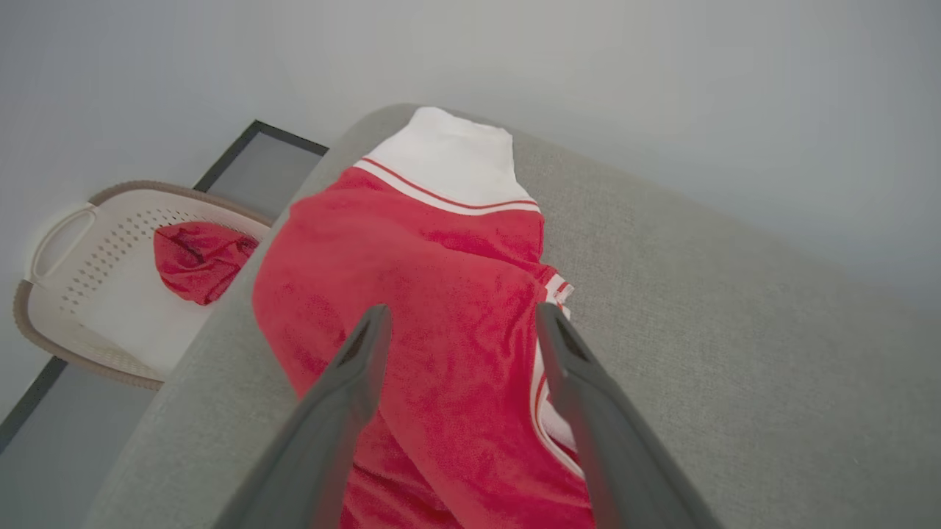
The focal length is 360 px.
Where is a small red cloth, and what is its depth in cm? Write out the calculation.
Location: (198, 257)
Endpoints: (170, 290), (216, 223)
Size in the image = sqrt((216 - 170)^2 + (290 - 223)^2) = 81 px
True size ≈ 10.8 cm
Distance = focal length * true size / size in the image = 360 * 10.8 / 81 = 48.0 cm
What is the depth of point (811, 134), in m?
0.39
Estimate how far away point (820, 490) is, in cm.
23.0
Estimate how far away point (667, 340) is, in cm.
27.0
